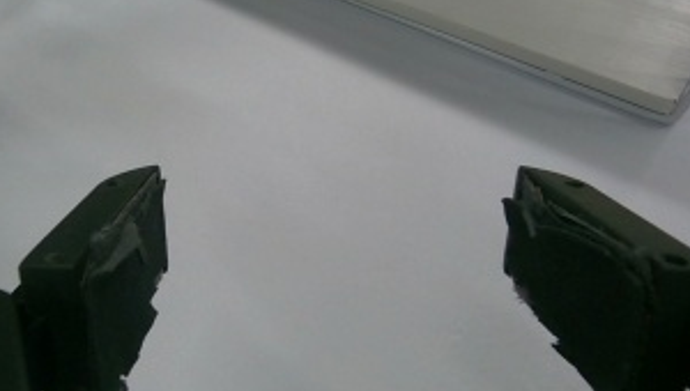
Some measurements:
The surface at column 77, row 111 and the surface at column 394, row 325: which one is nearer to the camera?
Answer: The surface at column 394, row 325
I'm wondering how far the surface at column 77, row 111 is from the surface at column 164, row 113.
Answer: ~0.058m
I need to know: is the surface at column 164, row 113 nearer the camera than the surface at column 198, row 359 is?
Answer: No
